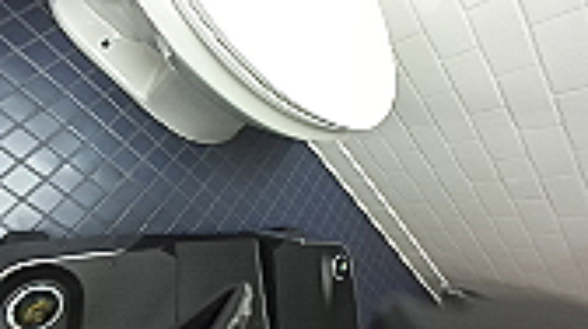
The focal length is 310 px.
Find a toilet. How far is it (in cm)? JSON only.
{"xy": [278, 64], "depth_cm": 44.3}
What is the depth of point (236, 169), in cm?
91.3
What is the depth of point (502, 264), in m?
1.115
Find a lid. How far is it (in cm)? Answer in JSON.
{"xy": [309, 43], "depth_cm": 49.5}
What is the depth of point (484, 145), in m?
0.800
